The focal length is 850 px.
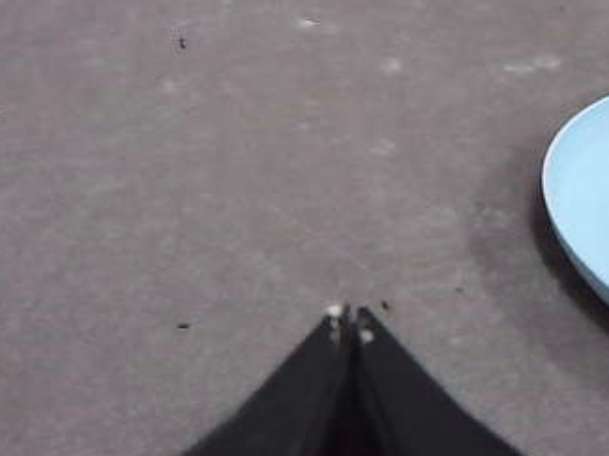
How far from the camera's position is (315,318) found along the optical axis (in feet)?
1.014

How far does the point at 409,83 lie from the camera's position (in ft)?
1.481

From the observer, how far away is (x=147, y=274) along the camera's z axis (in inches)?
13.16

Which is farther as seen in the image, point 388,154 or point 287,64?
point 287,64

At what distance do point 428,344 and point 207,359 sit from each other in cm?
7.6

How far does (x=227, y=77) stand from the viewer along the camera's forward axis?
1.529ft

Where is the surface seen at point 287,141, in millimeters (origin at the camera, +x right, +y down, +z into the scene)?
(-8, -42, 408)

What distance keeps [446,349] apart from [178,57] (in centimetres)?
27.3

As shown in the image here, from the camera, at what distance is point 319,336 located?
120 mm

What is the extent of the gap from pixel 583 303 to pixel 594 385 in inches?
1.56

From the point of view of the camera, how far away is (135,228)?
0.358 m

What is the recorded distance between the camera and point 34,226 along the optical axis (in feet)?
1.193

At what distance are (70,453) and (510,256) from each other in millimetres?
172

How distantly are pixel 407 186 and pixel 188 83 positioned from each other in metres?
0.155

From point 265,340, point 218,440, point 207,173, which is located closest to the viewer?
point 218,440

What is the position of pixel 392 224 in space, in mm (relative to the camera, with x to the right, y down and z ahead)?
(36, -2, 351)

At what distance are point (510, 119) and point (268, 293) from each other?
0.551ft

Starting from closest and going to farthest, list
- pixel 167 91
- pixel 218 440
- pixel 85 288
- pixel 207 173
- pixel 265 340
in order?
pixel 218 440 → pixel 265 340 → pixel 85 288 → pixel 207 173 → pixel 167 91

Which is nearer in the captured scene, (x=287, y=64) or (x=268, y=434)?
(x=268, y=434)

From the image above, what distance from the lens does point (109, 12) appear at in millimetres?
551

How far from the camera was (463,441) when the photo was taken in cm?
9.0

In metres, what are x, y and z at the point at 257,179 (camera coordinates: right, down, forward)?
(-0.021, -0.022, 0.384)

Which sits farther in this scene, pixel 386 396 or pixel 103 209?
pixel 103 209
